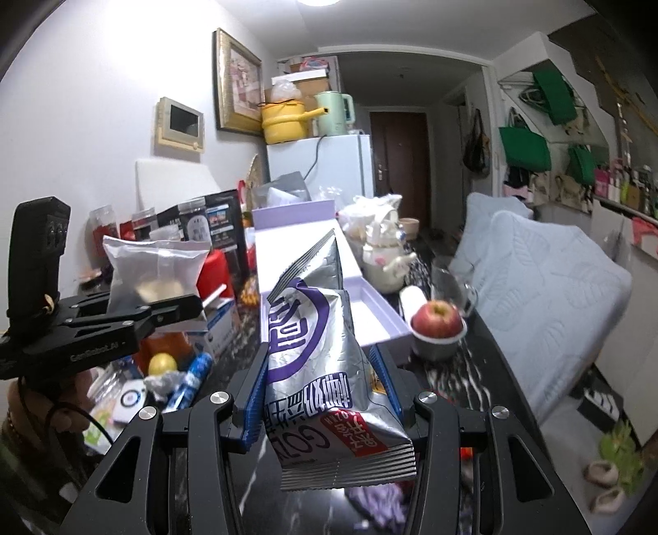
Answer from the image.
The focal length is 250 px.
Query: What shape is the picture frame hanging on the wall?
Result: Rectangular
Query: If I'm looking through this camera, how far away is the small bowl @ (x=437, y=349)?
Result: Around 339 mm.
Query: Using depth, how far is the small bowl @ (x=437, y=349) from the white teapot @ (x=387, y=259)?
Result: They're about 243 mm apart.
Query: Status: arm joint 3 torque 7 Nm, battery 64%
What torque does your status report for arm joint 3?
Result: The torque reported for arm joint 3 is 7 Nm.
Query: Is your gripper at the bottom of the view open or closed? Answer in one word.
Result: Open
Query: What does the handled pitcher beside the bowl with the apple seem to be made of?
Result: It seems to be made of clear glass.
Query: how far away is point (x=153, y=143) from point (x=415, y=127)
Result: Straight line: 3822 mm.
